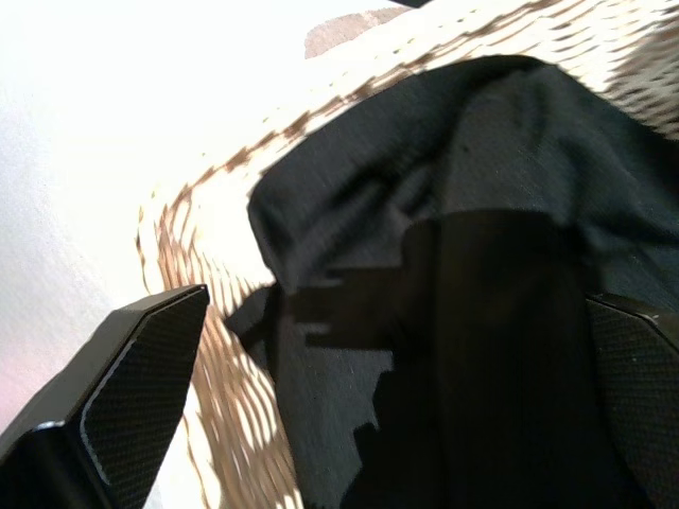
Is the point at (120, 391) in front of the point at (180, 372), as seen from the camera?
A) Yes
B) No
A)
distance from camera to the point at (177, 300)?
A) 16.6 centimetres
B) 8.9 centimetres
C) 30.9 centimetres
B)
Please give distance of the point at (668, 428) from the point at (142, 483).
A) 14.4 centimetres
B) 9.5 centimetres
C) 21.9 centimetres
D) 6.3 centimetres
B)
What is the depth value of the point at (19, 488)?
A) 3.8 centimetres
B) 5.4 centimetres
B)
